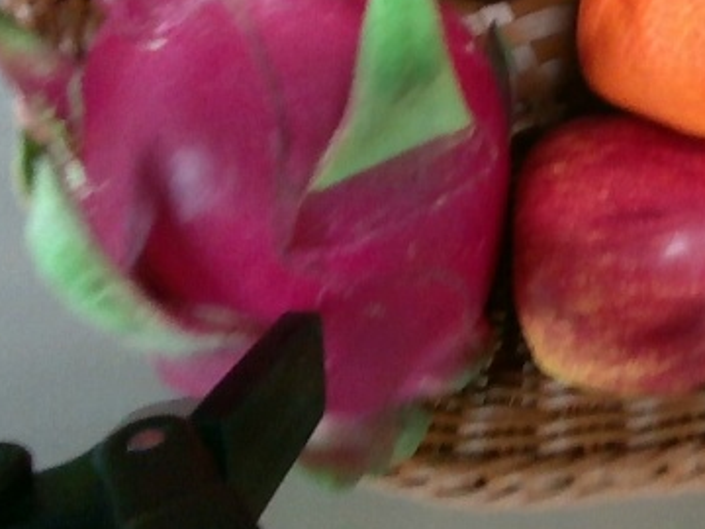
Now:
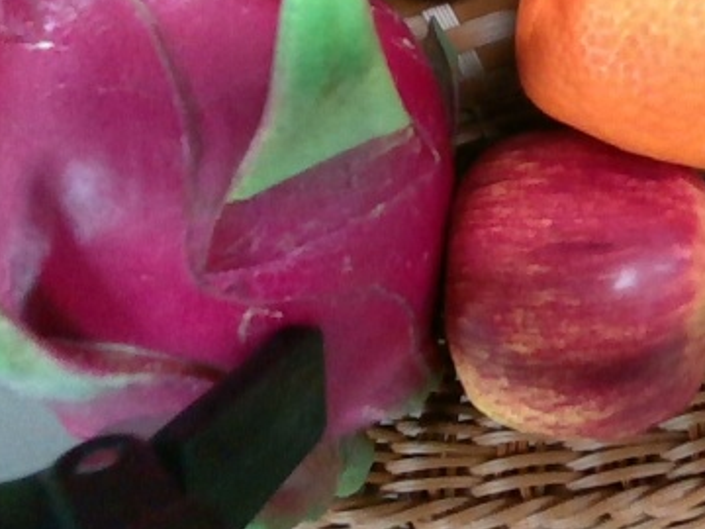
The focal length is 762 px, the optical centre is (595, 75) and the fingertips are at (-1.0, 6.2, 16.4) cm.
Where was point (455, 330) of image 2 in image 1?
[523, 295]
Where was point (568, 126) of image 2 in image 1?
[628, 110]
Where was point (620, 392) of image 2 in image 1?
[675, 346]
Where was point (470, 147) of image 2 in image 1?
[527, 134]
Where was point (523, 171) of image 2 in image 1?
[581, 150]
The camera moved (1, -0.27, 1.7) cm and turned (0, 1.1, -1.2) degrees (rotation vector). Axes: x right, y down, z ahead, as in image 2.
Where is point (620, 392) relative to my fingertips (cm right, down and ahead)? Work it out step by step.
Match in image 1: (675, 346)
Lens distortion: small
With the camera's turn undone = (675, 346) rotated by (0, -1.1, 1.2) degrees = (655, 347)
Disparity in y = 347 − 392 = -45 px
Pixels from centre = 347 − 75 = 272 px
Depth = (focal length × move down − pixels from centre × move ahead) / disparity = (762 × (-0.27) − 272 × 1.7) / (-45) = (-205.74 − 462.4) / (-45) = -668.14 / (-45) = 14.8 cm
Right of the camera = (x − centre x) × depth / focal length = (620 − 595) × 14.8 / 762 = 0.5 cm
Down from the camera = (y − centre y) × depth / focal length = (392 − 75) × 14.8 / 762 = 6.2 cm
Offset = (right, down, depth) − fingertips = (0.5, 6.2, 14.8) − (-1.0, 6.2, 16.4) = (1.5, 0.0, -1.6) cm
If I closed now, would that point be between the fingertips? yes
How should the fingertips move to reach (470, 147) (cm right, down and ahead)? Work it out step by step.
Match in image 1: (527, 134)
Lens distortion: small
With the camera's turn undone = (527, 134) rotated by (0, -1.1, 1.2) degrees = (511, 133)
Disparity in x = 511 − 470 = 41 px
Pixels from centre = 511 − 595 = -84 px
Depth = (focal length × move right − pixels from centre × move ahead) / disparity = (762 × 1 − (-84) × 1.7) / 41 = (762 − (-142.8)) / 41 = 904.8 / 41 = 22.1 cm
Right of the camera = (x − centre x) × depth / focal length = (470 − 595) × 22.1 / 762 = -3.6 cm
Down from the camera = (y − centre y) × depth / focal length = (147 − 75) × 22.1 / 762 = 2.1 cm
Offset = (right, down, depth) − fingertips = (-3.6, 2.1, 22.1) − (-1.0, 6.2, 16.4) = (-2.6, -4.1, 5.7) cm
If I closed now, would that point be between the fingertips? no
